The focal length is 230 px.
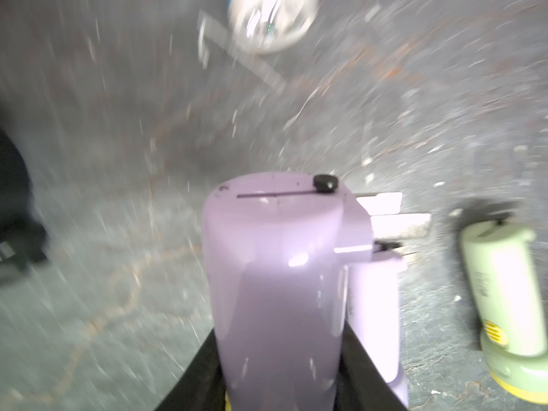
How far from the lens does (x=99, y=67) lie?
159 millimetres

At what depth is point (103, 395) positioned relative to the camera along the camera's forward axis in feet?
0.711

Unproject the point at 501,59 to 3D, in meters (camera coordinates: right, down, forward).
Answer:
(0.163, -0.098, 0.154)

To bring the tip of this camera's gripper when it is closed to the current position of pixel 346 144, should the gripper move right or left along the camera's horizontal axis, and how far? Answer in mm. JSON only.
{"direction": "right", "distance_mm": 51}

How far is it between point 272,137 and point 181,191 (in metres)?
0.079

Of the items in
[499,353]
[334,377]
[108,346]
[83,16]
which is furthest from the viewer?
[108,346]

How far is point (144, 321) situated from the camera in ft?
0.659

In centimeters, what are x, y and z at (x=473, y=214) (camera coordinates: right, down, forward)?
(16.0, 0.7, 17.9)

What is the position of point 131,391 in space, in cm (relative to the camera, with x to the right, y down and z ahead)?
(-12.6, 15.5, 21.6)

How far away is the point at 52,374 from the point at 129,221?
0.152 meters

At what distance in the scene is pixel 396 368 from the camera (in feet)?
0.550

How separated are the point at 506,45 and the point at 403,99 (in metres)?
0.078

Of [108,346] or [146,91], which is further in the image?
[108,346]

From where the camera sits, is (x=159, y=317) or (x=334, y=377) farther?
(x=159, y=317)

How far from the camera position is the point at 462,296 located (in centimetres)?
19.4

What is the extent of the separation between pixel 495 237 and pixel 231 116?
20.3 cm

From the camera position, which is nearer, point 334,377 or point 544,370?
point 334,377

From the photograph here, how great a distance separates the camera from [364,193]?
0.578ft

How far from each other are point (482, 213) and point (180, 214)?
0.239m

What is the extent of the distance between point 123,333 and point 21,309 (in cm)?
8.3

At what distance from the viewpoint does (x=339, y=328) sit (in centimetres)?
6.4

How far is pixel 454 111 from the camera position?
162 millimetres

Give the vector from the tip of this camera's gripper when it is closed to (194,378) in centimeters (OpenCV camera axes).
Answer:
(-2.6, 0.0, -2.8)

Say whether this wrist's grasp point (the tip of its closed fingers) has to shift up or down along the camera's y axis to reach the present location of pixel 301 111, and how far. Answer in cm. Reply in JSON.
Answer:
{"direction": "up", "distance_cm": 11.1}

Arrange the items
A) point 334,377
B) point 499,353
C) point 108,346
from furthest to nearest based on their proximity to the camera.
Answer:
point 108,346 > point 499,353 > point 334,377

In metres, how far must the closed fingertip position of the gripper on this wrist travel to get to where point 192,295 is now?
0.123

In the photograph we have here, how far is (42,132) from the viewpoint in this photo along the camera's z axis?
0.169 m
